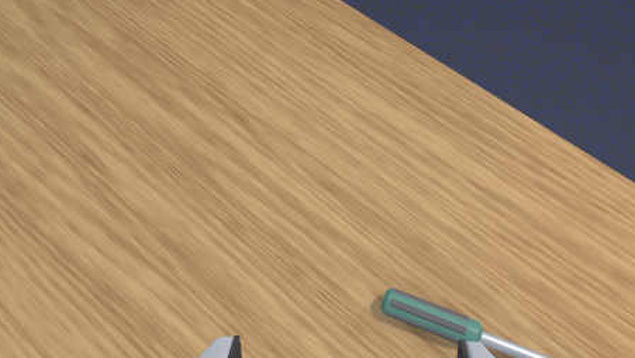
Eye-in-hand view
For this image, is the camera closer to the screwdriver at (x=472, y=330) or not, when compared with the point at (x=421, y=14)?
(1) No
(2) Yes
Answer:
2
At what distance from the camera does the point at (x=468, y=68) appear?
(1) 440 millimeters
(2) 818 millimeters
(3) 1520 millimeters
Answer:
3
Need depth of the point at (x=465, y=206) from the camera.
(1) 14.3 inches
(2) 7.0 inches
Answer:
1
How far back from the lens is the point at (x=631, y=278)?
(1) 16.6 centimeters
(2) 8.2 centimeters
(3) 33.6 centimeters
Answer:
3
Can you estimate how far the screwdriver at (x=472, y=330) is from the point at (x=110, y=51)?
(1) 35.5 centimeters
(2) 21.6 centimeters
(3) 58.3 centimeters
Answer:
1
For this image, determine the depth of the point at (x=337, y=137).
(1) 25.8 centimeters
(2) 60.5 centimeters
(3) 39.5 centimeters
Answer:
3
